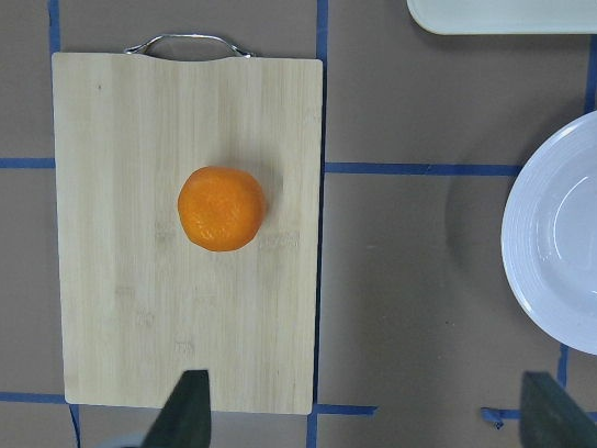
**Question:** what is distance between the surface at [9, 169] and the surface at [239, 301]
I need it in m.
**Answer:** 0.250

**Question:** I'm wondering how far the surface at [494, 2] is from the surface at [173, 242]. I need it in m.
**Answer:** 0.356

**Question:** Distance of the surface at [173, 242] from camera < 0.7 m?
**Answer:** Yes.

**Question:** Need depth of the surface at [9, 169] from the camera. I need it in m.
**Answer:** 0.488

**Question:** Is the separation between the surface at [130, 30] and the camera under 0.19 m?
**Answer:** No.

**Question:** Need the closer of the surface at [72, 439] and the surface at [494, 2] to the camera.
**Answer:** surface at [494, 2]

